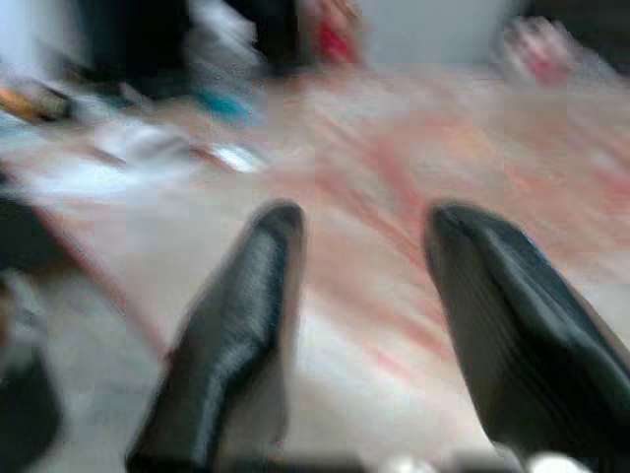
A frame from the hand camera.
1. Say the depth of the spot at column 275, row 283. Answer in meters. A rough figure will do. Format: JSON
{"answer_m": 0.06}
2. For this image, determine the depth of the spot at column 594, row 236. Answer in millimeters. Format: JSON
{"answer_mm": 307}
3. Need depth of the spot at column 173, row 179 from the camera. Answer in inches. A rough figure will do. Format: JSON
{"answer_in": 15}
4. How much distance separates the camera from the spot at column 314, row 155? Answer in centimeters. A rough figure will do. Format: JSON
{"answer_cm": 43}
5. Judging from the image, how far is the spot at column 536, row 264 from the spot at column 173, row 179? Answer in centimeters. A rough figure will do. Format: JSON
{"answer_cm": 35}
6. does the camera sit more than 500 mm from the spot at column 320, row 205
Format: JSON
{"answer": false}
